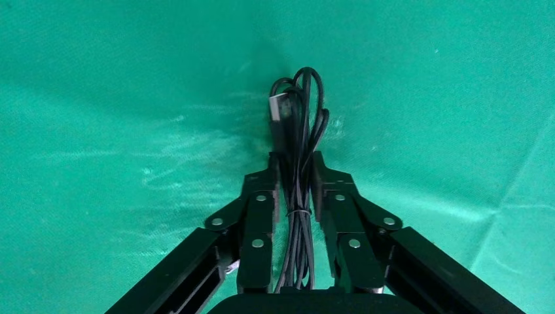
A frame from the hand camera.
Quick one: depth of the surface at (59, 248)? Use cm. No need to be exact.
15 cm
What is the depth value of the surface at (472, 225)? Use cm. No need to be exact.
20 cm
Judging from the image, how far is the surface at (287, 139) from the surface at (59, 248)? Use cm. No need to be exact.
14 cm
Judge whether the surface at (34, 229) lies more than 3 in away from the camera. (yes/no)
Yes
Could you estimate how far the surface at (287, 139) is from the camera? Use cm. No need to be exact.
14 cm
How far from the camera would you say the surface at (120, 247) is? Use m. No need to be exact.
0.16 m
